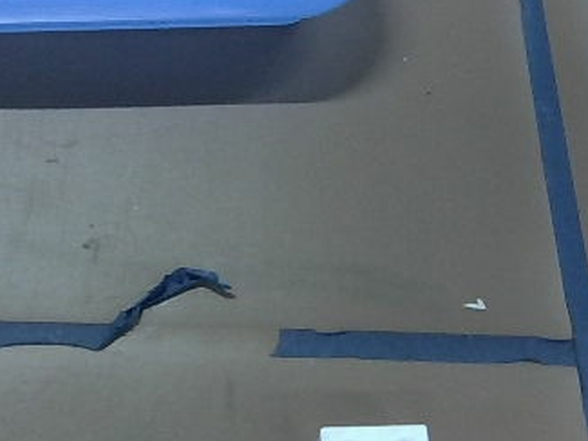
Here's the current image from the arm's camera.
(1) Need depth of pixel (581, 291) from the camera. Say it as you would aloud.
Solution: Twenty-nine centimetres
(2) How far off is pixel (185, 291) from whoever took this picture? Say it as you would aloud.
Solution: Twenty-nine centimetres
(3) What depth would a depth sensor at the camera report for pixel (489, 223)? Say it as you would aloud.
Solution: Thirty centimetres
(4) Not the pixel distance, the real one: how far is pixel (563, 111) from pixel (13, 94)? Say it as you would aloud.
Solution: Twenty-two centimetres
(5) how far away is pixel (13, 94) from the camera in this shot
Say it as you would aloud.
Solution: Thirty-three centimetres
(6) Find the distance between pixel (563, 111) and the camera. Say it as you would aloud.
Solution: Thirty-three centimetres
